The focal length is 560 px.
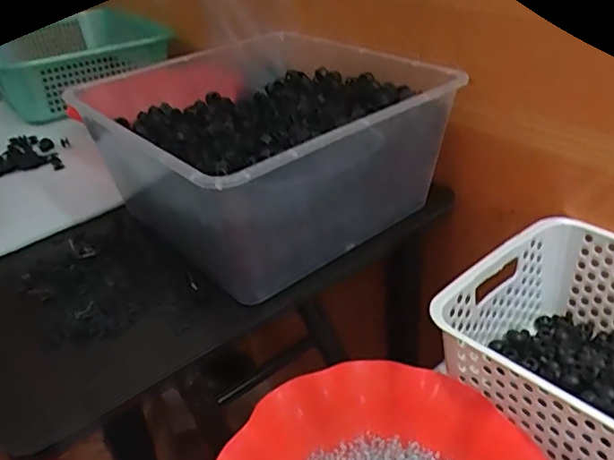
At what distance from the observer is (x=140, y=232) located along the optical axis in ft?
1.844

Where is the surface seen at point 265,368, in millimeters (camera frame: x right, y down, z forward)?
(-46, 155, 623)

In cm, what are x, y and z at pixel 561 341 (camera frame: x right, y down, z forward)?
(24.6, 10.8, 53.8)

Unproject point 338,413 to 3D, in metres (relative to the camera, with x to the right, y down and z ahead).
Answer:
(0.026, 0.156, 0.471)

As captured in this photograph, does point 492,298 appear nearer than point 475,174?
Yes

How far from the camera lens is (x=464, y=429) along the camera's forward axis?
1.431 feet

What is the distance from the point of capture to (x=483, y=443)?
425mm

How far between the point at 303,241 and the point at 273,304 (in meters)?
0.063

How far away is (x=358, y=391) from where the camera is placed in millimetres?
472

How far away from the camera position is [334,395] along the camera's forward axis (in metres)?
0.472

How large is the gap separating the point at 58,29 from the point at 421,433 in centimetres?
101.2

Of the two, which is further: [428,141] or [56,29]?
[56,29]

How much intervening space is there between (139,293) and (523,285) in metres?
0.366

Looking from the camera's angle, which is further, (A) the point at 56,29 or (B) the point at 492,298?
(A) the point at 56,29

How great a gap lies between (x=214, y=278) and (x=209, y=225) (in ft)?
0.183

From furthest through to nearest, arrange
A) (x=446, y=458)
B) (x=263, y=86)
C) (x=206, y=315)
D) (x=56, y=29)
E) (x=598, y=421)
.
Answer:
(x=56, y=29) > (x=263, y=86) > (x=206, y=315) > (x=446, y=458) > (x=598, y=421)

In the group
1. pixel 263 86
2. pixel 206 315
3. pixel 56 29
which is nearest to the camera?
pixel 206 315

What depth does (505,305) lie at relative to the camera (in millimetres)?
541

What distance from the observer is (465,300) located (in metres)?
0.484

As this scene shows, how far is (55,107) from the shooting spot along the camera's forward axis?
31.64 inches

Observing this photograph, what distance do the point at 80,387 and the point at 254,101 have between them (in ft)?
1.326

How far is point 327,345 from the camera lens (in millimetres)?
682

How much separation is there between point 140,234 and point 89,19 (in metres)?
0.785
